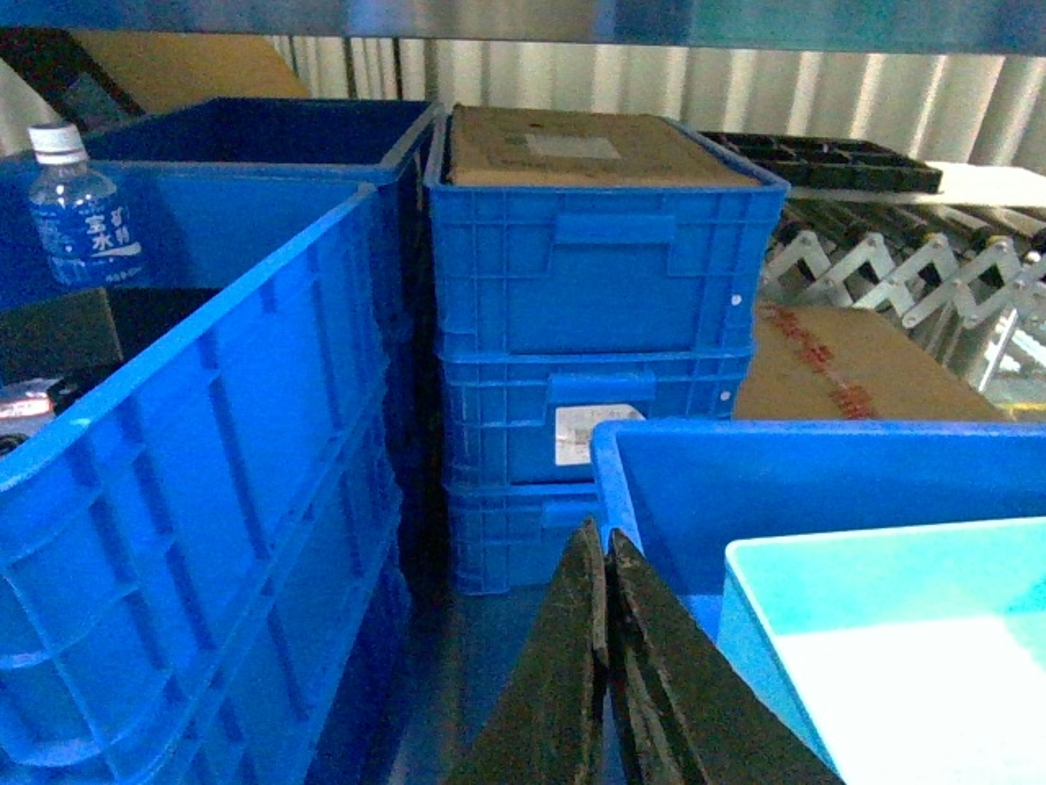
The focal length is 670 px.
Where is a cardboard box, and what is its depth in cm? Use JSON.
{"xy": [499, 146], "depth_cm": 67.2}
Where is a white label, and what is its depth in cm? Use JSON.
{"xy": [543, 146], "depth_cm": 69.3}
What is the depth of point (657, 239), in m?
0.568
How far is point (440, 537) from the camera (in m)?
0.826
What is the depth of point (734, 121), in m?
1.503
